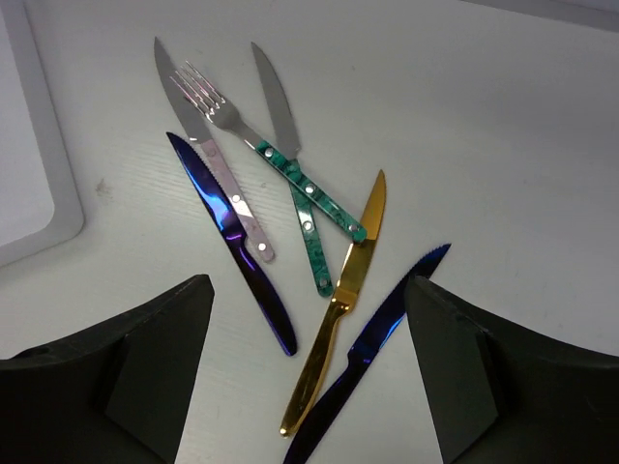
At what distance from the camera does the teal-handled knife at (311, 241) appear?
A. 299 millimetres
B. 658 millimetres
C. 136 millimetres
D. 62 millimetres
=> A
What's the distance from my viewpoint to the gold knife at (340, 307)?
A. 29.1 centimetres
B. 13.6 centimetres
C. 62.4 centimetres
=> A
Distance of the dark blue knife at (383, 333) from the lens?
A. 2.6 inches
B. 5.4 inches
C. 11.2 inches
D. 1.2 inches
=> C
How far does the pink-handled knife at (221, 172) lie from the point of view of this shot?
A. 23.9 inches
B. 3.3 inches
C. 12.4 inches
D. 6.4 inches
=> C
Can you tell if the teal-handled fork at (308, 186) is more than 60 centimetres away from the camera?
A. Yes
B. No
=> B
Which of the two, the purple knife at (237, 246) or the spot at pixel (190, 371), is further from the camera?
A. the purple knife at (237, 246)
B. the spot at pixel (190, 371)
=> A
